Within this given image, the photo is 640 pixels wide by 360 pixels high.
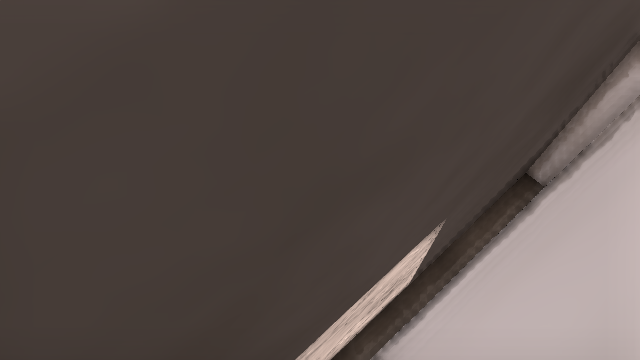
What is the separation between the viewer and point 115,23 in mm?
92

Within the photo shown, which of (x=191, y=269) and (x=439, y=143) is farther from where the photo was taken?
(x=439, y=143)

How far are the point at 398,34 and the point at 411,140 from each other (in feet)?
0.442

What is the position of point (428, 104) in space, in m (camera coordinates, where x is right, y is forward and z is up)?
(0.076, 0.277, 0.053)

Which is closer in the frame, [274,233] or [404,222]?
[274,233]

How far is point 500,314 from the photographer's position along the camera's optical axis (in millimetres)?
70

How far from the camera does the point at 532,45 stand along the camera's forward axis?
0.357 meters

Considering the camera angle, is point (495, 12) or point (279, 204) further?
point (495, 12)

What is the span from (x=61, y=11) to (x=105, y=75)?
0.062 ft

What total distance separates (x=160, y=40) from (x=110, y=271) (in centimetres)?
10.1

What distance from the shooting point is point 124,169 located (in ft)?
0.411

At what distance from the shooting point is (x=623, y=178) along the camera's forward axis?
85mm

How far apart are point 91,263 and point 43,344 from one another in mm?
48

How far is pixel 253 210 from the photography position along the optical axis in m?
0.206

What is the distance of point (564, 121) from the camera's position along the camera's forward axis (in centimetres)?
126.3

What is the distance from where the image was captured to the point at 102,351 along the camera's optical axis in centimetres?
20.0

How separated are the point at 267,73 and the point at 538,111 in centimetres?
68.2

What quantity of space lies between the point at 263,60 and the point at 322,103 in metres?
0.050

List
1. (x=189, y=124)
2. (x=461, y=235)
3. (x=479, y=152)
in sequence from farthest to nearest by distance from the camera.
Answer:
(x=461, y=235) > (x=479, y=152) > (x=189, y=124)

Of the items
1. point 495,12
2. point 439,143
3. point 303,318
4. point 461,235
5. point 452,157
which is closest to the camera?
point 495,12

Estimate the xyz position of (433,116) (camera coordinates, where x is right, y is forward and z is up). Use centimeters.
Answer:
(8.7, 30.3, 4.9)

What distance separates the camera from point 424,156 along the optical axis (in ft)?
1.209

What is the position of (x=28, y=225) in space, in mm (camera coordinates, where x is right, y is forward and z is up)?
(-85, 115, -13)
